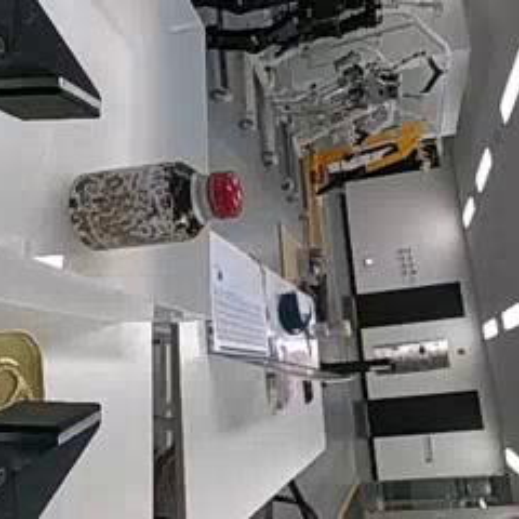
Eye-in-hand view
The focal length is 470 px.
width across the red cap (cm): 2.7
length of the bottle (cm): 13.3
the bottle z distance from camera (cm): 35.1
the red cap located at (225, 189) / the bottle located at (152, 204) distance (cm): 5.6
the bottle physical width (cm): 6.2
